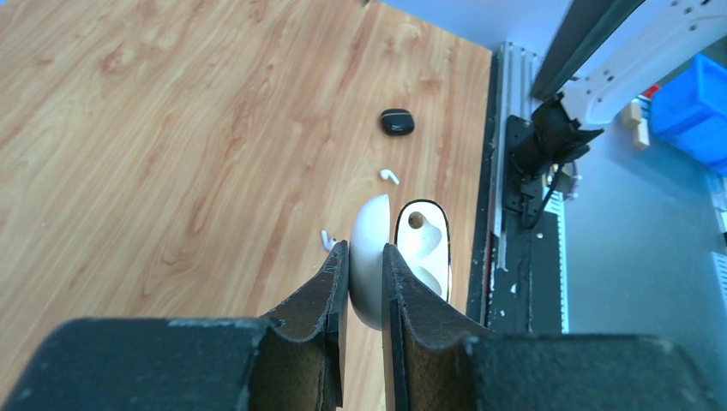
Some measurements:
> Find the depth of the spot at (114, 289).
38.7 cm
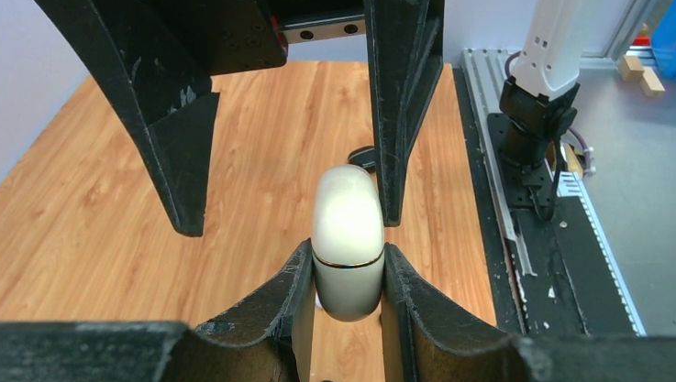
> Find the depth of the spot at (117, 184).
60.1 cm
